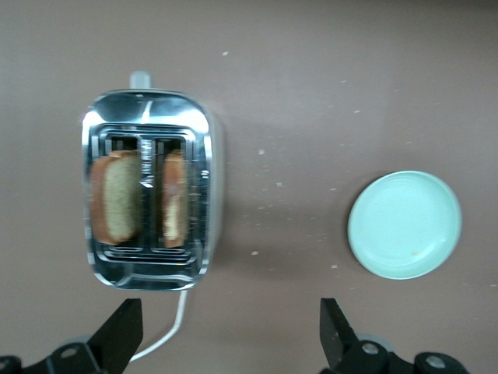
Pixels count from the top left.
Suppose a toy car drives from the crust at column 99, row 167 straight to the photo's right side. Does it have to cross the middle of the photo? Yes
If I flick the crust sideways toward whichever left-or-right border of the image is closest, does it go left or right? Left
